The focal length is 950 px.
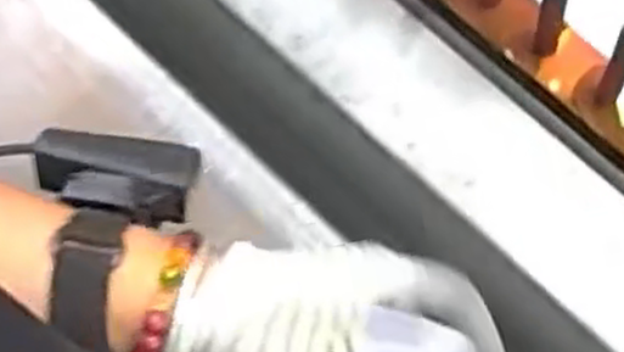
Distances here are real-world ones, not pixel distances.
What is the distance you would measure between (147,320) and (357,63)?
1.074ft

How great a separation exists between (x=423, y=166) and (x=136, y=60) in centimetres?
37.0

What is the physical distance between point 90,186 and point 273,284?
0.092 m

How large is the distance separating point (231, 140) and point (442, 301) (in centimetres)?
46.8

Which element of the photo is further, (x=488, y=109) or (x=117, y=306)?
(x=488, y=109)

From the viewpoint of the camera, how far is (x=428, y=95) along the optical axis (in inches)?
25.92

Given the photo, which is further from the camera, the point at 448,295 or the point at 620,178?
the point at 620,178

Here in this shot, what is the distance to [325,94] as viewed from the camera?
67.5 centimetres

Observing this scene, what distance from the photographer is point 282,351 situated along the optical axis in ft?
1.317

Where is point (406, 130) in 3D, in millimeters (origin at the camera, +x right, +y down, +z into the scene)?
(65, -31, 651)

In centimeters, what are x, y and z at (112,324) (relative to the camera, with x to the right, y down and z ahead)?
(-8.0, 6.0, 40.3)

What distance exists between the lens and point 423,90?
0.661 metres

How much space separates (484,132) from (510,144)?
0.065 ft

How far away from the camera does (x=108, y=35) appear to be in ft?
3.008

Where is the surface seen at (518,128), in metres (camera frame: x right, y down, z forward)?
(0.145, -0.033, 0.655)

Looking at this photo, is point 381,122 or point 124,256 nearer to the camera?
point 124,256

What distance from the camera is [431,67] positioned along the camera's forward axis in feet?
2.190

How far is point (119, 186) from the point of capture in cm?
43.5

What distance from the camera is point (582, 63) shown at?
0.639 m

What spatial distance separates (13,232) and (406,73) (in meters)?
0.337

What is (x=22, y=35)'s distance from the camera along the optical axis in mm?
918
